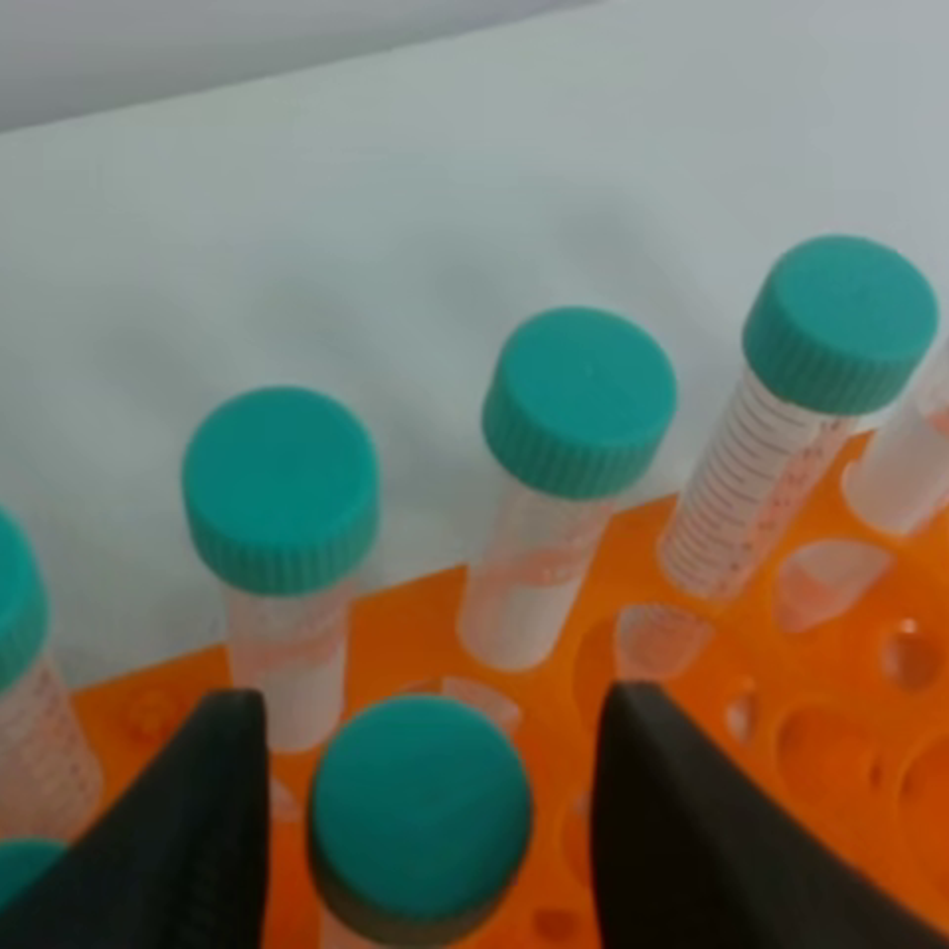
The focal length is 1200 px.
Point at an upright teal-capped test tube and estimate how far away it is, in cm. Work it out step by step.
Pixel: (422, 811)
Edges: (307, 821), (530, 821)
Size in the image = 530 - 307 = 223 px
Real size ≈ 1.9 cm
Depth = focal length * real size / size in the image = 1200 * 1.9 / 223 = 10.2 cm
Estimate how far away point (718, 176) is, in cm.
31.9
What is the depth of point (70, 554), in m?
0.247
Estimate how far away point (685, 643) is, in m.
0.193
